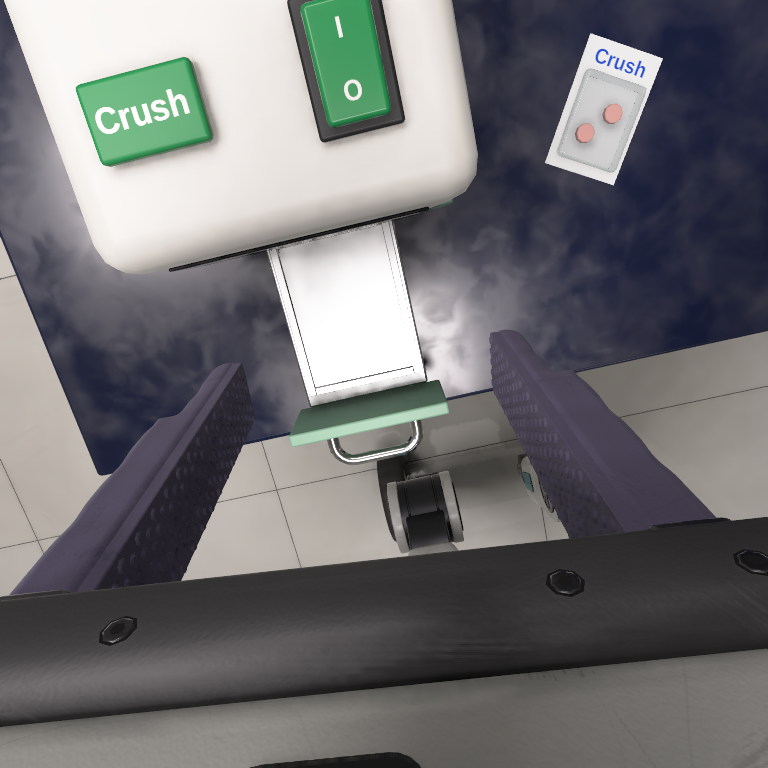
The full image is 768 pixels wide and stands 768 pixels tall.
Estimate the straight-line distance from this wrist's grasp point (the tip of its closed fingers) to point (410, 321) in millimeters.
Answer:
155

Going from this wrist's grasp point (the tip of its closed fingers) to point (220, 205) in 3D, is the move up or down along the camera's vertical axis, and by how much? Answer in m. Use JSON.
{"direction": "up", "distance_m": 0.061}

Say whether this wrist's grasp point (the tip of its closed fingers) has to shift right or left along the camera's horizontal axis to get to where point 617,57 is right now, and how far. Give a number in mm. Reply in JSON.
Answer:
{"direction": "right", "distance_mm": 156}

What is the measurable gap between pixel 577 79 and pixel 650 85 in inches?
1.89

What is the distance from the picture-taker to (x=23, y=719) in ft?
0.204

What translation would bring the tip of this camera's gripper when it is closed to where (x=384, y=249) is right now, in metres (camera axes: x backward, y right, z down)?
(-0.139, 0.006, -0.083)

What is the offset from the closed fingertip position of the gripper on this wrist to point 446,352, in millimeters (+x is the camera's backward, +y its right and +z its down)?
(-196, 52, -20)

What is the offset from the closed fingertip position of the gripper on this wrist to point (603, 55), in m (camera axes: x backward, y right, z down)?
(-0.141, 0.147, -0.208)

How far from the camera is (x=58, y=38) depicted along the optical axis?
18.0 centimetres

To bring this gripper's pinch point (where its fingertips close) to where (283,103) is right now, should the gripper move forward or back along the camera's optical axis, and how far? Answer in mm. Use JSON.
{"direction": "back", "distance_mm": 23}

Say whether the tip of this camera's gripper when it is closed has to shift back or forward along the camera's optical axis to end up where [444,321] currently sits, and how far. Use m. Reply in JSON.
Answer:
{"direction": "forward", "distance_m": 0.189}

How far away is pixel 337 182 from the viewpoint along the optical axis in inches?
7.57

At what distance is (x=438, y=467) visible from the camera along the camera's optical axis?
4.447 feet

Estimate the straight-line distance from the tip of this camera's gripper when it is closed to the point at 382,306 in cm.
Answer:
15.7

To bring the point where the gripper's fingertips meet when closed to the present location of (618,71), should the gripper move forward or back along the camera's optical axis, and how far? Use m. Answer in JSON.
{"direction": "forward", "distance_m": 0.143}

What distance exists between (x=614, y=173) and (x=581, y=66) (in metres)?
0.071

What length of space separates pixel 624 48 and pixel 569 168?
3.04 inches

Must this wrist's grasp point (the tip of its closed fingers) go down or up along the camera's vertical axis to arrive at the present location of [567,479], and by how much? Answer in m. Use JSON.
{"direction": "down", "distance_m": 0.025}

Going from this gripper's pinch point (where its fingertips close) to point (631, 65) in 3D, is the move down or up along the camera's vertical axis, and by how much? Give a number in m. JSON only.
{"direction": "up", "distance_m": 0.203}

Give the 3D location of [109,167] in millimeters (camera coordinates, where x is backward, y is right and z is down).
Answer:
(-191, -96, -76)
